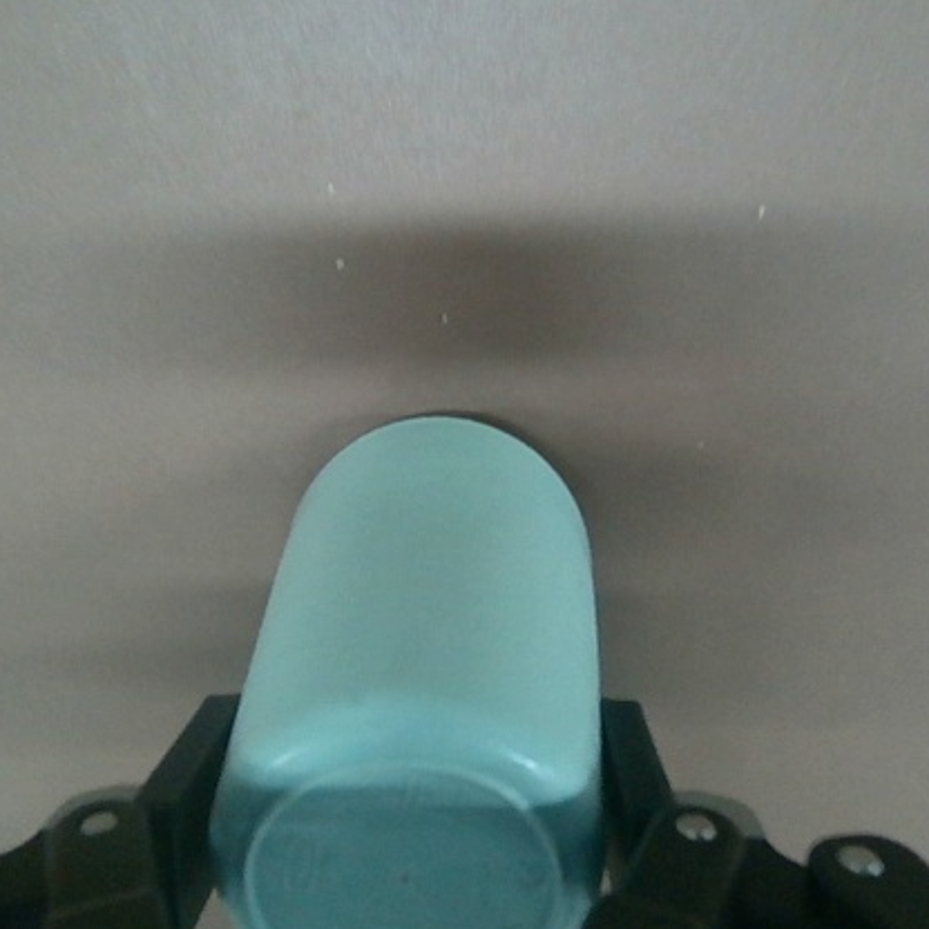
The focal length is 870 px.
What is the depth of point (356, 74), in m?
0.17
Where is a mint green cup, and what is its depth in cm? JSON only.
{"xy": [407, 802], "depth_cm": 12.0}
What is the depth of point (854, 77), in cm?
17.0
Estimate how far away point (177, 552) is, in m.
0.20
